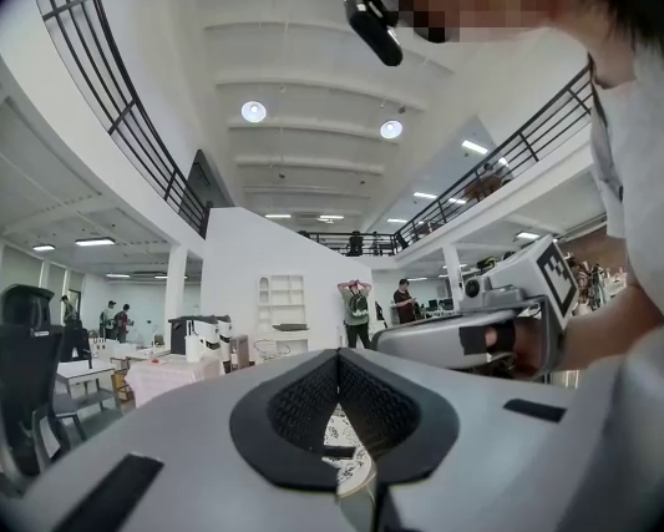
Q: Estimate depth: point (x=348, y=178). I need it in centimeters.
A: 613
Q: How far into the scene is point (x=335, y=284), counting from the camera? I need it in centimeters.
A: 420
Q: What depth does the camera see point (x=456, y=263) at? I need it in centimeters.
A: 395
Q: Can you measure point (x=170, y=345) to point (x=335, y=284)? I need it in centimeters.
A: 333
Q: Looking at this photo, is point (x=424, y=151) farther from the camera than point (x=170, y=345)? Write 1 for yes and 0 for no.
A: 1
